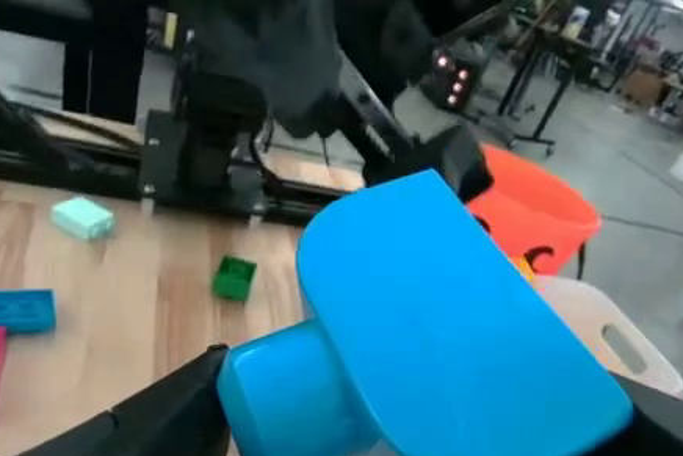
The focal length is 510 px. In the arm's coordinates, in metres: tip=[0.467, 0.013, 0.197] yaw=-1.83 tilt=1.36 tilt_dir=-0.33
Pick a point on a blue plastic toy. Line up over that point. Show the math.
Blue plastic toy: pixel (436, 383)
Going straight down, the gripper lands at: (393, 371)
Gap right in the image ≈ -0.002 m
Gap up in the image ≈ -0.023 m
Image right, in the arm's axes = (cos(yaw), sin(yaw)) = (cos(-1.83), sin(-1.83)) = (-0.256, -0.967)
Image up, in the arm's axes = (-sin(yaw), cos(yaw)) = (0.967, -0.256)
Move = gap right * image right + gap up * image up = -0.002 * (-0.256, -0.967) + (-0.023) * (0.967, -0.256) = (-0.022, 0.008) m
New position = tip + move = (0.467, 0.013) + (-0.022, 0.008) = (0.445, 0.021) m
Distance to move = sqrt((-0.022)^2 + 0.008^2) = 0.023 m
Already lined up (within 0.02 m)? 0.023 >= 0.02, so no
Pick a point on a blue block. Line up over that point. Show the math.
Blue block: pixel (82, 218)
Going straight down, the gripper lands at: (393, 371)
Gap right in the image ≈ -0.188 m
Gap up in the image ≈ 0.311 m
Image right, in the arm's axes = (cos(yaw), sin(yaw)) = (cos(-1.83), sin(-1.83)) = (-0.256, -0.967)
Image up, in the arm's axes = (-sin(yaw), cos(yaw)) = (0.967, -0.256)
Move = gap right * image right + gap up * image up = -0.188 * (-0.256, -0.967) + 0.311 * (0.967, -0.256) = (0.349, 0.102) m
New position = tip + move = (0.467, 0.013) + (0.349, 0.102) = (0.816, 0.115) m
Distance to move = sqrt(0.349^2 + 0.102^2) = 0.364 m
Already lined up (within 0.02 m)? 0.364 >= 0.02, so no
